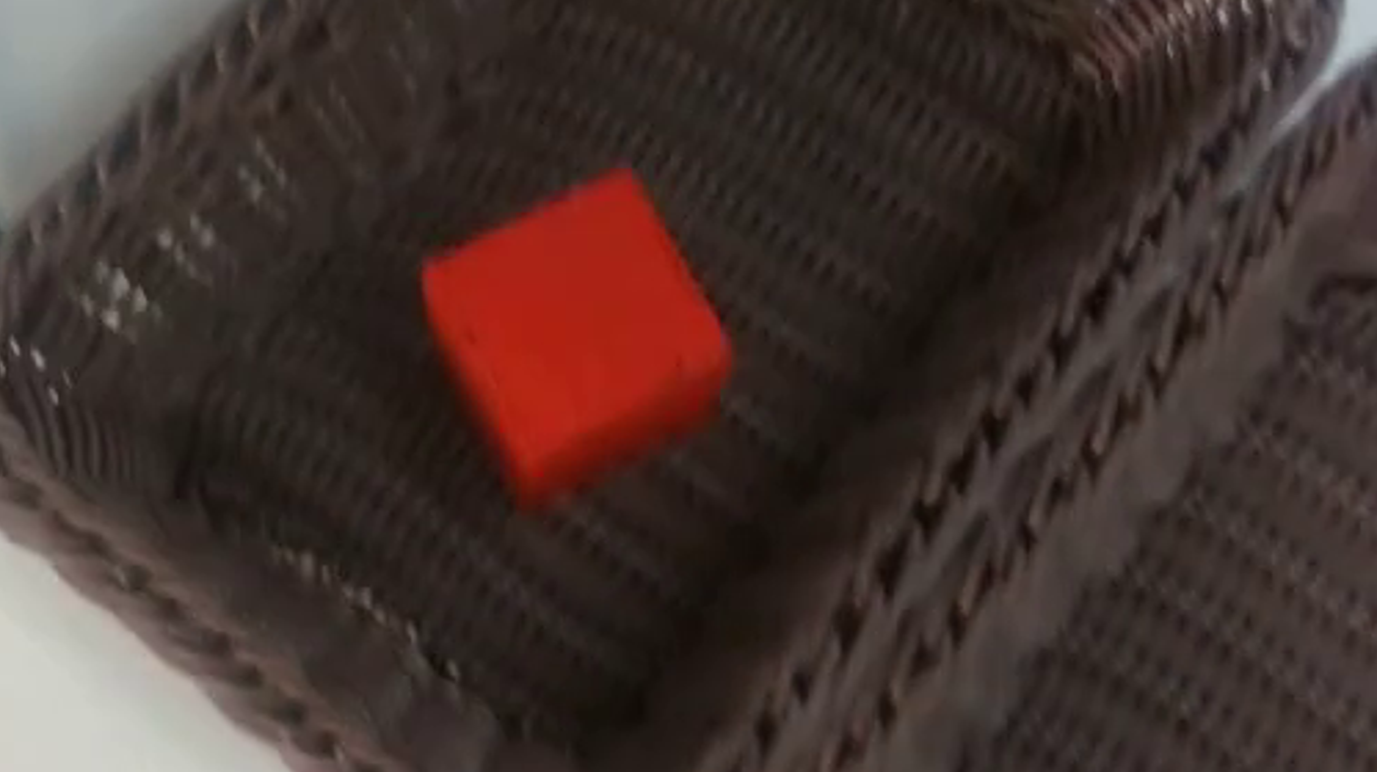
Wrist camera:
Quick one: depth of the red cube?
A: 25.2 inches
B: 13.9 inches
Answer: B: 13.9 inches
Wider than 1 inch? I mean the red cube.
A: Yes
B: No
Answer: A: Yes
